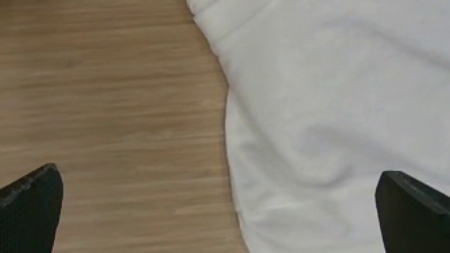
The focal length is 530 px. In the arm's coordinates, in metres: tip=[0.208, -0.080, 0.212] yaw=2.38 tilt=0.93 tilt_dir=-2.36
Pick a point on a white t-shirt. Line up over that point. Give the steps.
White t-shirt: pixel (349, 41)
Going straight down, the gripper lands at: (217, 157)
Offset right in the picture ~ 0.090 m
Offset up in the picture ~ 0.077 m
Picture right, in the arm's axes = (cos(yaw), sin(yaw)) = (cos(2.38), sin(2.38)) = (-0.724, 0.690)
Picture up, in the arm's axes = (-sin(yaw), cos(yaw)) = (-0.690, -0.724)
Move = offset right * picture right + offset up * picture up = 0.090 * (-0.724, 0.690) + 0.077 * (-0.690, -0.724) = (-0.118, 0.006) m
Goal = tip + move = (0.208, -0.080) + (-0.118, 0.006) = (0.090, -0.074) m
Length of the move = sqrt((-0.118)**2 + 0.006**2) = 0.118 m
Already lined up (within 0.02 m)? 0.118 >= 0.02, so no
